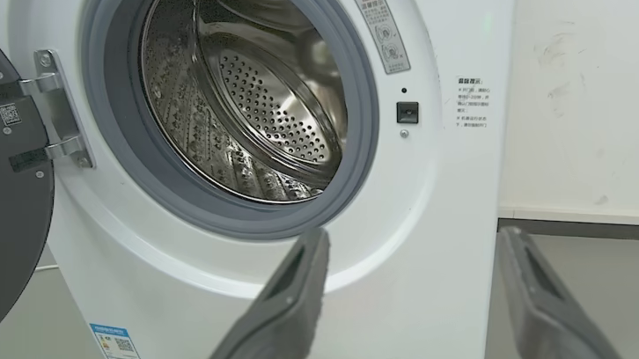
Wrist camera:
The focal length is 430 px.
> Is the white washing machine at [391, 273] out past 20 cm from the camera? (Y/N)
Y
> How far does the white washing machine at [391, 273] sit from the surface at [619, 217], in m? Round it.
~0.77 m
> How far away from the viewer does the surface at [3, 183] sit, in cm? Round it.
~53 cm
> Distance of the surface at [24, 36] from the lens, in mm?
~555 mm
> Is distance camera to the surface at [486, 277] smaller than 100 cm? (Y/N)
Y
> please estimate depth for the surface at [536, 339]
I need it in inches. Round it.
~3 in
